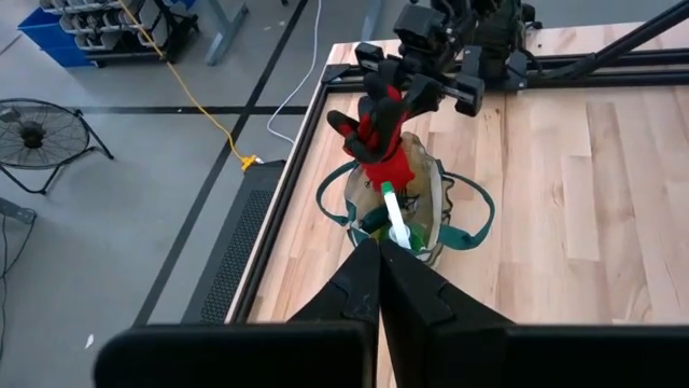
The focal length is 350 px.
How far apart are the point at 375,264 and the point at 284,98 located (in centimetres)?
224.6

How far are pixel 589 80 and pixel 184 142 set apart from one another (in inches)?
85.01

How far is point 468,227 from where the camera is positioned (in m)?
0.571

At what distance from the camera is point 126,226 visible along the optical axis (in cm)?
194.3

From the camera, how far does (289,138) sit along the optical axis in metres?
1.999

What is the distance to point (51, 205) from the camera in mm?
2197

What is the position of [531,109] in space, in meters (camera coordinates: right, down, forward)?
(0.353, -0.168, 0.665)

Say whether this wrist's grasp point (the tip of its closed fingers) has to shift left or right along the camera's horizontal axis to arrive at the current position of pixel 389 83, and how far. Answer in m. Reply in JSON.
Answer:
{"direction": "right", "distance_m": 0.042}

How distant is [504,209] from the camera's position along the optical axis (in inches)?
22.54

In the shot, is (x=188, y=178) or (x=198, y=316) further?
(x=188, y=178)

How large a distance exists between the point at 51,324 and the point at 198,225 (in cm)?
84.2

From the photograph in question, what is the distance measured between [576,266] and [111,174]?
254.0 cm

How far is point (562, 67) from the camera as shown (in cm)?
65.9

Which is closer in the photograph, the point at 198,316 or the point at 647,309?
the point at 647,309

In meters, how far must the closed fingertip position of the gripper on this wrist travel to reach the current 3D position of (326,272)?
0.496

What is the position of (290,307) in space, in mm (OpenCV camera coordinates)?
(-94, 182, 573)

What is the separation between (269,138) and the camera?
2040mm

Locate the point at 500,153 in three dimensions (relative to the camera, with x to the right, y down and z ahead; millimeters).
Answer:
(277, -79, 631)

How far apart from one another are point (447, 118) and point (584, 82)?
259mm

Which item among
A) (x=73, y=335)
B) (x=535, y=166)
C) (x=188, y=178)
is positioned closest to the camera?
(x=535, y=166)

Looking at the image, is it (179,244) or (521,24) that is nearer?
(521,24)

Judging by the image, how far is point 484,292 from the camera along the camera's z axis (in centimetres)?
51.1

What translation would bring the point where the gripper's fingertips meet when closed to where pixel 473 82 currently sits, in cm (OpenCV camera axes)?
(13.9, -15.5, 30.1)

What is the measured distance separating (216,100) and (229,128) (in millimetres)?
335

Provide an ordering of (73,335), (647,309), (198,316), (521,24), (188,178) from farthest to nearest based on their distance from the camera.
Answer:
1. (188,178)
2. (73,335)
3. (198,316)
4. (521,24)
5. (647,309)

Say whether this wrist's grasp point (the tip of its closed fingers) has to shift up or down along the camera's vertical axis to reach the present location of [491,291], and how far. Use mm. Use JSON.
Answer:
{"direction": "down", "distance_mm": 119}

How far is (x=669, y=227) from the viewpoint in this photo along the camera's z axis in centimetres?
49.7
